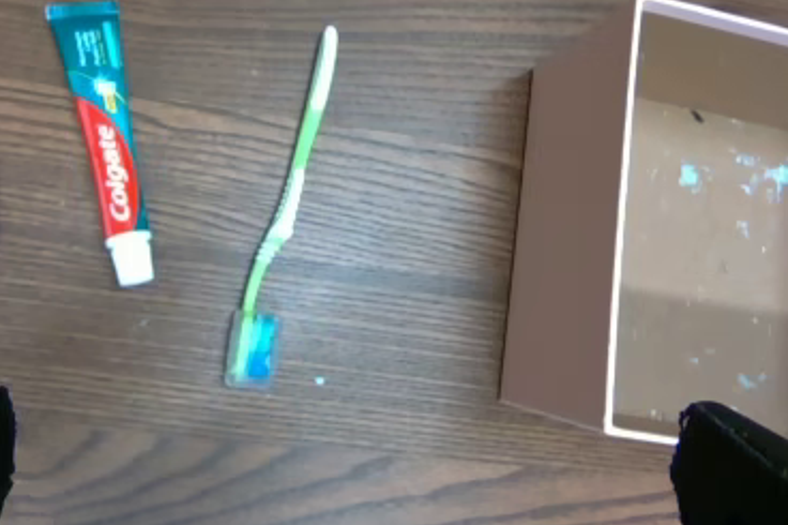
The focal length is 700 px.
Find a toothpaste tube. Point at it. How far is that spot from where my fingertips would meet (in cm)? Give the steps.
Where the fingertips would meet: at (333, 426), depth ≈ 9.5 cm
Toothpaste tube: at (84, 24), depth ≈ 34.6 cm
Ahead = object depth − fingertip depth = 34.6 − 9.5 = 25.1 cm
Right of the fingertips ≈ -12.7 cm
Down from the fingertips ≈ -11.1 cm
Total distance = √(ahead² + right² + down²) = √(25.1² + (-12.7)² + (-11.1)²) = 30.2 cm
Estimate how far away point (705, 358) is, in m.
0.39
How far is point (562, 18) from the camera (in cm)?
41.0
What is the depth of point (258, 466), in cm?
33.2
